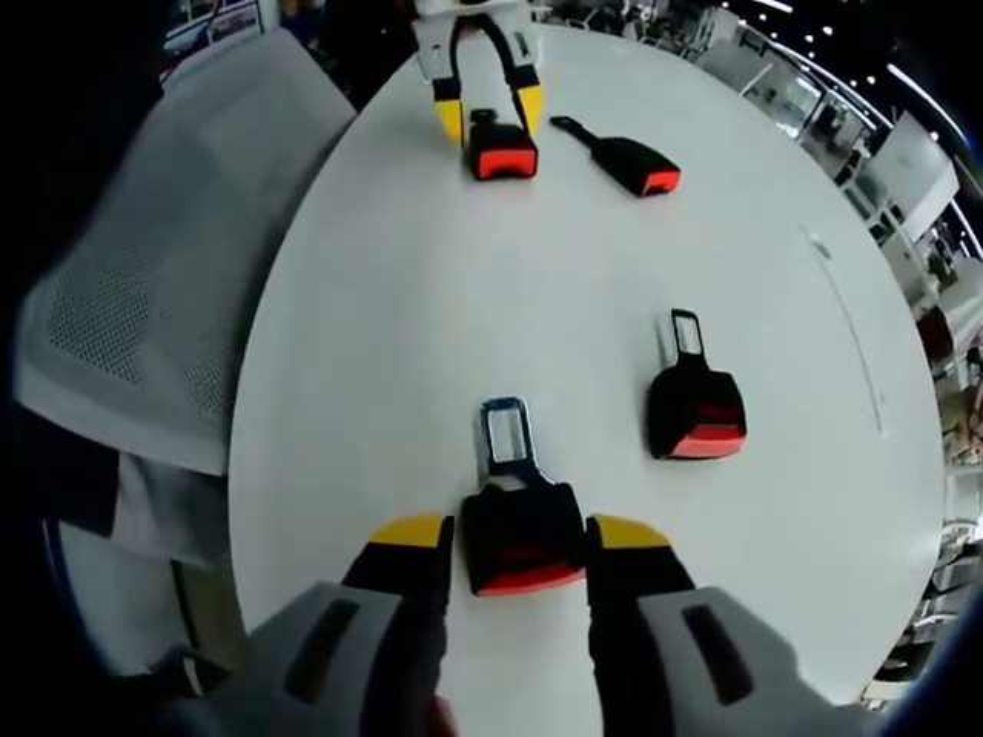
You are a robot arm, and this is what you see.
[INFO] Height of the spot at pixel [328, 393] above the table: 0.000 meters
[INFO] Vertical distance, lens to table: 0.155 meters
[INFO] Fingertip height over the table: 0.016 meters
